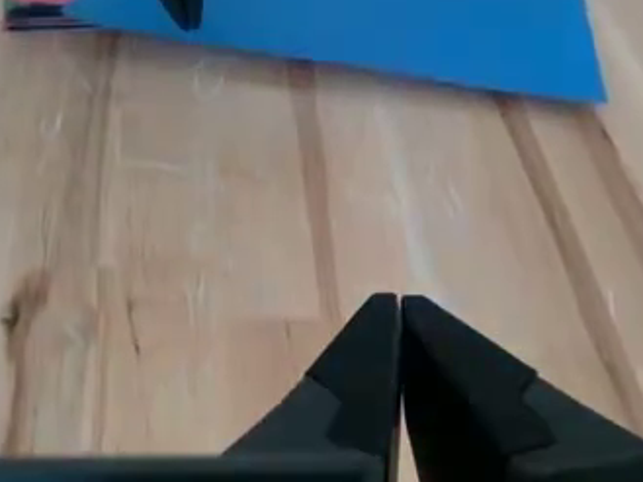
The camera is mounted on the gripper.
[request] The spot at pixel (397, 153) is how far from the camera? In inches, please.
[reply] approx. 12.9 in
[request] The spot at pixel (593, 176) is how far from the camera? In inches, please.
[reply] approx. 13.1 in
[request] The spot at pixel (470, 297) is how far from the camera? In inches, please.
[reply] approx. 11.2 in
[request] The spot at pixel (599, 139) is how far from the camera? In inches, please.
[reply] approx. 13.7 in
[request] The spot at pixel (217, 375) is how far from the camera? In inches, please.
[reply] approx. 10.0 in
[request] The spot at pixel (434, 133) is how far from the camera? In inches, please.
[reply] approx. 13.3 in
